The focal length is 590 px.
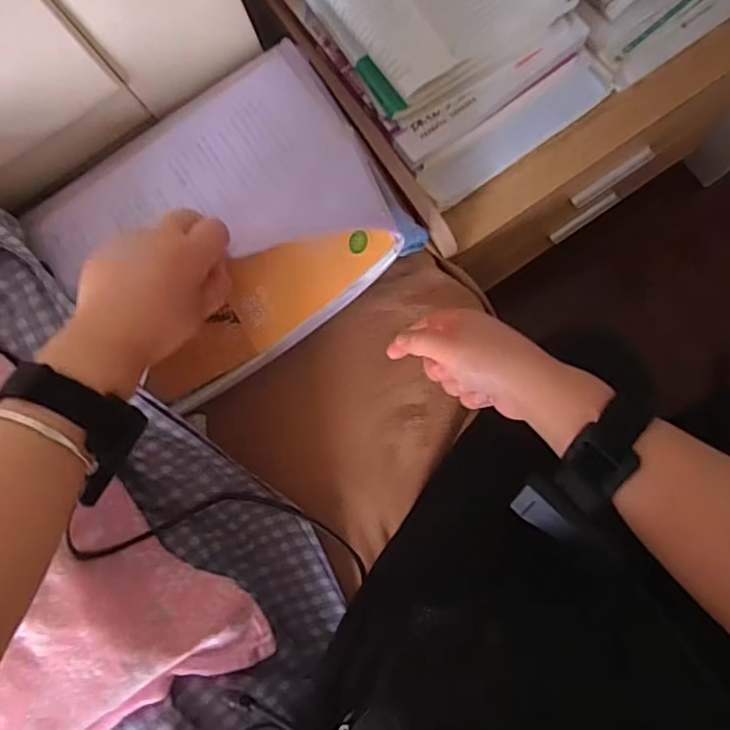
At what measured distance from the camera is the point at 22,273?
0.49 meters

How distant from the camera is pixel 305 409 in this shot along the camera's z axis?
58.0 centimetres

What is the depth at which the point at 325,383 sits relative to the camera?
0.58m

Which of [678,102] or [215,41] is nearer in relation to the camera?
[215,41]

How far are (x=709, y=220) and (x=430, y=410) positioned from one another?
1812 millimetres

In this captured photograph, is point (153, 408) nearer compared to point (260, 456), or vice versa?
point (153, 408)

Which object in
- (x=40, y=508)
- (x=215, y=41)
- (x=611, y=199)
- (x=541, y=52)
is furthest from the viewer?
(x=611, y=199)

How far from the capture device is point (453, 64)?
53.8 cm

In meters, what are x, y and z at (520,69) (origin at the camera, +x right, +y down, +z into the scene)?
(0.151, -0.287, 0.579)

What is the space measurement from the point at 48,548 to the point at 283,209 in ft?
1.05

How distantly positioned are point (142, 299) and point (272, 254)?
0.584 ft

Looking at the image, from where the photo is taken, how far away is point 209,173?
0.53 meters

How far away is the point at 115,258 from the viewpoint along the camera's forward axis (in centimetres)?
37.3

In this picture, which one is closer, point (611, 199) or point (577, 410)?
point (577, 410)

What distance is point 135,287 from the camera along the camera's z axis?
36.9 centimetres

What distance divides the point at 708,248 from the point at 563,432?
6.359 feet

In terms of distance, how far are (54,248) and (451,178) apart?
0.38 m

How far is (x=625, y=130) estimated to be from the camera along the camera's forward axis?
0.64m

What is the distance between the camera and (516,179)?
0.63m

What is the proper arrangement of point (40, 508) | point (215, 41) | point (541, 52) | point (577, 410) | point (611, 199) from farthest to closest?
point (611, 199) > point (541, 52) > point (215, 41) > point (577, 410) > point (40, 508)

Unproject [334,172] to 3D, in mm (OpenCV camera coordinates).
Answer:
(-26, -163, 505)

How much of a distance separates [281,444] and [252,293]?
5.91 inches

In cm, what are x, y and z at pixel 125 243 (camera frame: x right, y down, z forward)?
(-15.1, -7.7, 37.5)
